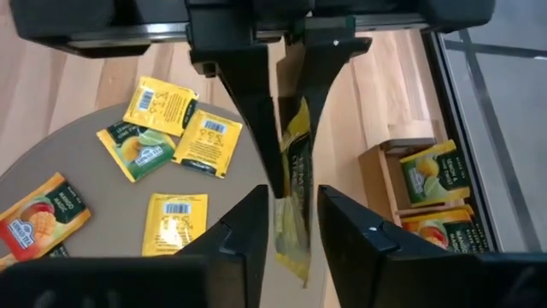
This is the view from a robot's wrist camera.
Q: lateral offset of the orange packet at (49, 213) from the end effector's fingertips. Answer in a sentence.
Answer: The side offset from the fingertips to the orange packet at (49, 213) works out to 243 mm left.
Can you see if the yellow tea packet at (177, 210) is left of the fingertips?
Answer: yes
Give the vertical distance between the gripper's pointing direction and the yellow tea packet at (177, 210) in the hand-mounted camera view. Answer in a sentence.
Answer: Looking through the wrist camera, the vertical separation between the gripper's forward line and the yellow tea packet at (177, 210) is 116 mm down.
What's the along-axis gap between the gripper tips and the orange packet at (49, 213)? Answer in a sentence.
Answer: Only counting the approach direction, the orange packet at (49, 213) is forward of the fingertip plane by 151 mm.
